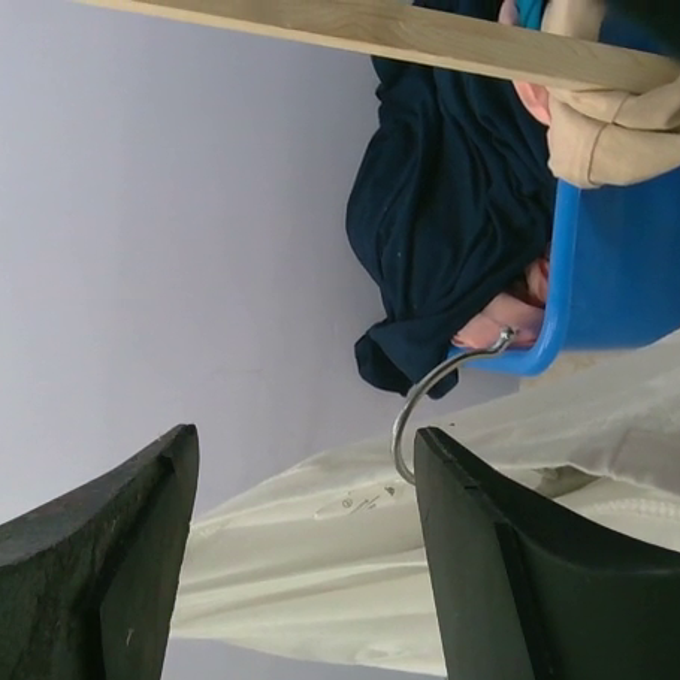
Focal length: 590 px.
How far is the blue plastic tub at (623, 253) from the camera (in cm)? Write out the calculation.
Real size ≈ 11.3 cm
Edge pixels: (574, 188), (601, 348)
Size in pixels = √((601 - 574)² + (348 - 188)²) = 162 px
Distance from the camera = focal length · real size / size in pixels = 590 · 11.3 / 162 = 41.2 cm
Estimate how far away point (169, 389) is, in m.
0.661
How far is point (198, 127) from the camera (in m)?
0.635
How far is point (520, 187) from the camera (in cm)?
44.5
